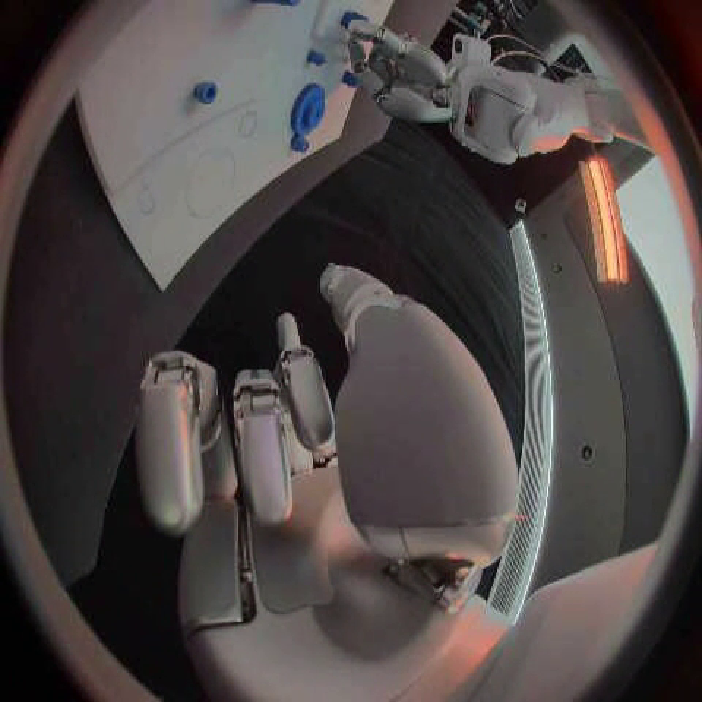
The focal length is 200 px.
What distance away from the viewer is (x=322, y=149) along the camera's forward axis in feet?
1.035

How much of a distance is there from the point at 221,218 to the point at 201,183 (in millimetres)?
58

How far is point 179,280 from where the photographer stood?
18.4 centimetres

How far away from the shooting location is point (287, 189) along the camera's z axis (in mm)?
306

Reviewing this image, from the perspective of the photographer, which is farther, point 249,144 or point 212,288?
point 212,288

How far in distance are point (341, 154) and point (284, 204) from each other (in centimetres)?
21.2

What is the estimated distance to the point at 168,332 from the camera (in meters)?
0.202

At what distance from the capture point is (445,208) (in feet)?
3.938

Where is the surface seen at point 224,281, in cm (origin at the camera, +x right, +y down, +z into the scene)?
(-19.3, -8.9, 27.5)

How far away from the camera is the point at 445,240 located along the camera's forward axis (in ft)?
3.617

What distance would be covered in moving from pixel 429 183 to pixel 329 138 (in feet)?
4.283

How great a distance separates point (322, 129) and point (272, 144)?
12.6 centimetres

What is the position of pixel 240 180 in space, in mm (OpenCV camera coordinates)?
(-124, -162, 182)

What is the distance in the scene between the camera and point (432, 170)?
127.4cm

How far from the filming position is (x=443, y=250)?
1.070 m

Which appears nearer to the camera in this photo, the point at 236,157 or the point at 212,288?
the point at 236,157

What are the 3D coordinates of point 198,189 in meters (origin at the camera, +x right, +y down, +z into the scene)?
(-0.142, -0.125, 0.135)

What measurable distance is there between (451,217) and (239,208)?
1.478 metres

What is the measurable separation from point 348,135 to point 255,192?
0.306m

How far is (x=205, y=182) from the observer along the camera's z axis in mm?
138
